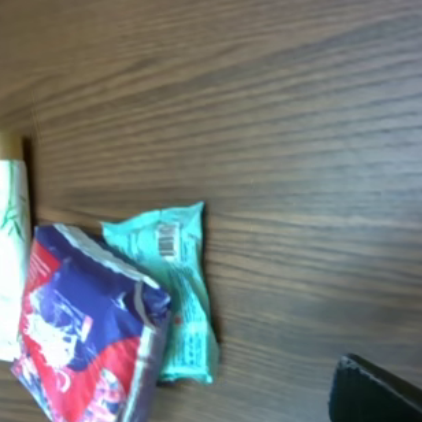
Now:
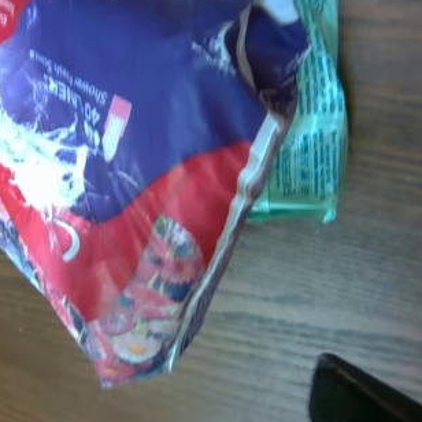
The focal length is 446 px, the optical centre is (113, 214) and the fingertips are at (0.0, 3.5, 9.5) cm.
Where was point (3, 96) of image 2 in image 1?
[40, 308]
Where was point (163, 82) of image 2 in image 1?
[102, 312]
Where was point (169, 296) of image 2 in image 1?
[108, 410]
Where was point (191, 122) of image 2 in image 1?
[113, 328]
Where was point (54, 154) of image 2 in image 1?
[61, 338]
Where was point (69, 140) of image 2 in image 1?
[69, 332]
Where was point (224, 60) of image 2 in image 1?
[122, 306]
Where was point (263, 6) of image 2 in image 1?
[145, 282]
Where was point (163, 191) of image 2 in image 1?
[104, 357]
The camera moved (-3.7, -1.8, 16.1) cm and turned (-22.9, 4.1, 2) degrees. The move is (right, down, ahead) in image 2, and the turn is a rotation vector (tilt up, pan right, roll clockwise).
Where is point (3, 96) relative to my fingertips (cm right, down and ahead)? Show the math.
In image 1: (40, 308)
Lens distortion: small, but the shift is too small to rely on once the turn is undone
Depth by eye: about 14.7 cm
Right of the camera = (x - centre x) * depth / focal length = (3 - 113) * 14.7 / 446 = -3.6 cm
Down from the camera = (y - centre y) * depth / focal length = (96 - 214) * 14.7 / 446 = -3.9 cm
Offset = (right, down, depth) - fingertips = (-3.6, -3.9, 14.7) - (0.0, 3.5, 9.5) = (-3.6, -7.4, 5.2) cm
Between the fingers? no
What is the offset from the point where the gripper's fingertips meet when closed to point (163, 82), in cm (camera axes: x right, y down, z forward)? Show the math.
In image 1: (102, 312)
Lens distortion: small
Without the rotation = (102, 312) rotated by (22.9, -4.1, -2) degrees = (70, 132)
Shift in x = 70 - 163 = -93 px
Pixels from centre = 70 - 113 = -43 px
Depth = (focal length * move right - pixels from centre * move ahead) / shift = (446 * (-3.7) - (-43) * 16.1) / (-93) = (-1650.2 - (-692.3)) / (-93) = -957.9 / (-93) = 10.3 cm
Right of the camera = (x - centre x) * depth / focal length = (163 - 113) * 10.3 / 446 = 1.2 cm
Down from the camera = (y - centre y) * depth / focal length = (82 - 214) * 10.3 / 446 = -3.0 cm
Offset = (right, down, depth) - fingertips = (1.2, -3.0, 10.3) - (0.0, 3.5, 9.5) = (1.2, -6.5, 0.8) cm
Between the fingers? no
